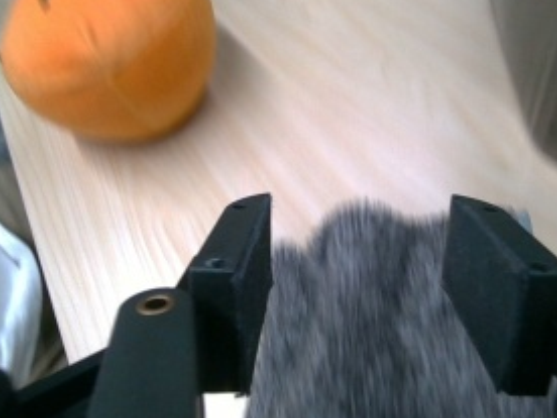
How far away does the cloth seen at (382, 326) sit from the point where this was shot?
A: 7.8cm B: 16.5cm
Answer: B
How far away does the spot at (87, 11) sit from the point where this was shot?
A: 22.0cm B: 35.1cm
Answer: A
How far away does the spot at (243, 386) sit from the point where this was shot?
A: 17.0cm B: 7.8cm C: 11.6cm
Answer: B
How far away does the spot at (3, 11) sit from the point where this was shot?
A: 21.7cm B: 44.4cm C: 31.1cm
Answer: B
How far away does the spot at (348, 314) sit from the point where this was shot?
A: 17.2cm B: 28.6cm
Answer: A
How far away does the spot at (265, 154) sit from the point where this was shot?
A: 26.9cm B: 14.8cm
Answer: A
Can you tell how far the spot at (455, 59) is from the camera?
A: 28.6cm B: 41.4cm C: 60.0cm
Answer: A
